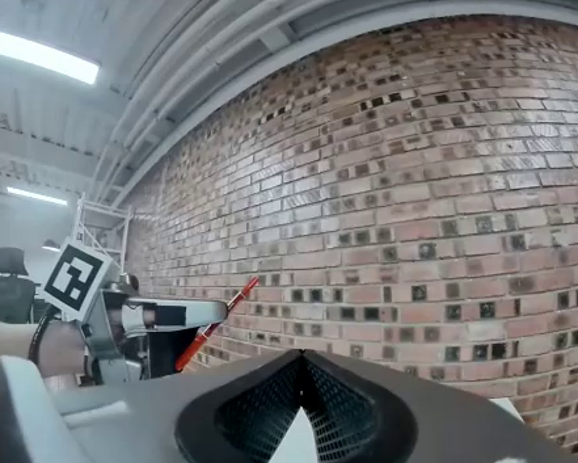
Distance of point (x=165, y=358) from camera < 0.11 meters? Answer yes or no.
No.

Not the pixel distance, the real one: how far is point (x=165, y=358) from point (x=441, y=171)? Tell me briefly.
Roughly 0.768 meters.

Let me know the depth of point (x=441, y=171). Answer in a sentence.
The depth is 0.512 meters.

